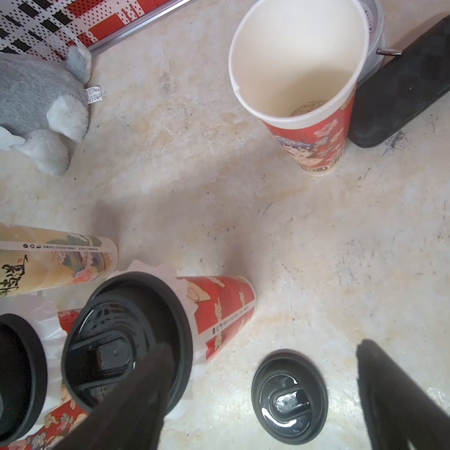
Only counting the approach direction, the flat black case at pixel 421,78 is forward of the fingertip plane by 23.7 cm.
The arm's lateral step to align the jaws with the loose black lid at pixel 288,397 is 2.9 cm to the right.
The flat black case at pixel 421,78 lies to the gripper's right.
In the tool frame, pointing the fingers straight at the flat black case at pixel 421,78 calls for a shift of 16.5 cm to the right and 9.5 cm up.
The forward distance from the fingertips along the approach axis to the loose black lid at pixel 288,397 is 10.8 cm.
